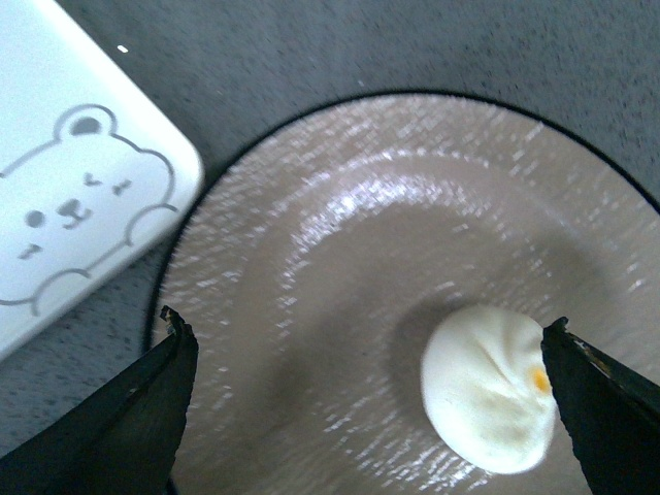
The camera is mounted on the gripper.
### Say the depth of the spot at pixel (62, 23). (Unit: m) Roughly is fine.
Approximately 0.28 metres.

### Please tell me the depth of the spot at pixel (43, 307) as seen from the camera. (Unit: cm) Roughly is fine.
21 centimetres, roughly.

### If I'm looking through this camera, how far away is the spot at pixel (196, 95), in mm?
I'd estimate 260 millimetres.

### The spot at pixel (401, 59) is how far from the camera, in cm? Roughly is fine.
It's 26 centimetres away.

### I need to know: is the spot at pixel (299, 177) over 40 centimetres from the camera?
No.

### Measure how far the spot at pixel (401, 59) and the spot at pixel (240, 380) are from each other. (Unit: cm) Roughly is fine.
approx 22 centimetres

